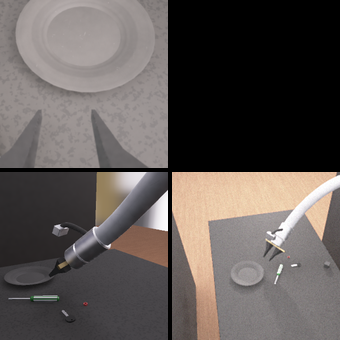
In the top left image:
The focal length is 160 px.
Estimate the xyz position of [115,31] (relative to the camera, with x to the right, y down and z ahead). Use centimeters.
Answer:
(3.9, -6.6, 20.7)

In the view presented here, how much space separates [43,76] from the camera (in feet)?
0.53

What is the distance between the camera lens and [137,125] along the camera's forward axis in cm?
16.9

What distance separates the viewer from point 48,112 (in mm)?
164

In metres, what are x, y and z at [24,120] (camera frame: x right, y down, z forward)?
(-0.061, 0.038, 0.158)

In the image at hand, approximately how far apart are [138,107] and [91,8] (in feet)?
0.46

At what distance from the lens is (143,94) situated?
0.18 metres

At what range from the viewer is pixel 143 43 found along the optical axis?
0.631 feet

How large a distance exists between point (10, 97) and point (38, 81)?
0.115 ft

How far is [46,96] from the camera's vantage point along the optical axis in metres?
0.17

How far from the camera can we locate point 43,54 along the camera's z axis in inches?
6.99

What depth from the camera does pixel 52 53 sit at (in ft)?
0.60

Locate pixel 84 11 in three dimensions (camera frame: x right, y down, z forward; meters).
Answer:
(0.000, -0.097, 0.215)

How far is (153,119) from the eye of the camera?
0.570ft
